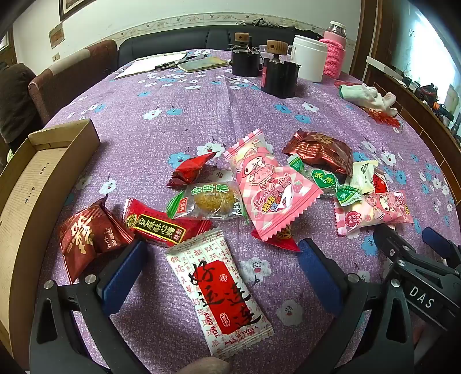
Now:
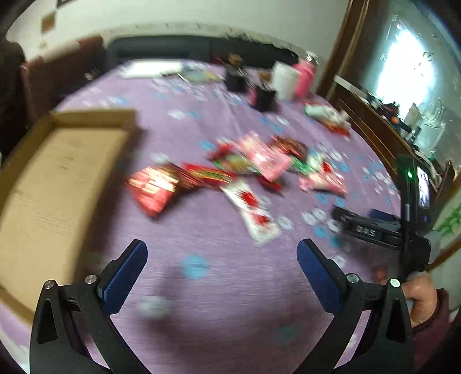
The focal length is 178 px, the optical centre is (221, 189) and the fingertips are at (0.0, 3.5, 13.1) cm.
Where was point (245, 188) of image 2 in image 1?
[217, 251]
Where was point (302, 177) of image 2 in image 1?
[340, 209]
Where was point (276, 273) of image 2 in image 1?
out of view
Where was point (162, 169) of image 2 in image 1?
[83, 216]
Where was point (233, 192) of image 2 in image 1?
[184, 267]
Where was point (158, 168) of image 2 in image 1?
[83, 213]
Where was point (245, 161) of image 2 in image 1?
[228, 192]
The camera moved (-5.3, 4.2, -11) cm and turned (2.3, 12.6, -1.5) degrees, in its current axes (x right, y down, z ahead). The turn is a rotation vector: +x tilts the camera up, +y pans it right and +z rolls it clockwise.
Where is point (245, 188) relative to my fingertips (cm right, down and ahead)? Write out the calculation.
Match in image 1: (217, 251)
Lens distortion: small
Without the rotation = (217, 251) rotated by (-2.3, -12.6, 1.5) degrees = (175, 261)
Parallax in y = 261 - 188 = 73 px
Pixels from centre = 261 - 189 = 72 px
Depth = (focal length * move down - pixels from centre * move ahead) / parallax = (178 * 4.2 - 72 * (-11)) / 73 = (747.6 - (-792)) / 73 = 1539.6 / 73 = 21.1 cm
Right of the camera = (x - centre x) * depth / focal length = (245 - 221) * 21.1 / 178 = 2.8 cm
Down from the camera = (y - centre y) * depth / focal length = (188 - 189) * 21.1 / 178 = -0.1 cm
From the fingertips = (right, down, depth) - fingertips = (2.8, -0.1, 21.1) - (0.0, 3.5, 13.1) = (2.8, -3.6, 8.0) cm
Between the fingers? no
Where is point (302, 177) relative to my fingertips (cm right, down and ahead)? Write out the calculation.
Match in image 1: (340, 209)
Lens distortion: too large to triangulate
Depth ~ 24.6 cm
Right of the camera ~ 12.1 cm
Down from the camera ~ -1.8 cm
From the fingertips = (right, down, depth) - fingertips = (12.1, -1.8, 24.6) - (0.0, 3.5, 13.1) = (12.1, -5.3, 11.5) cm
Between the fingers? no
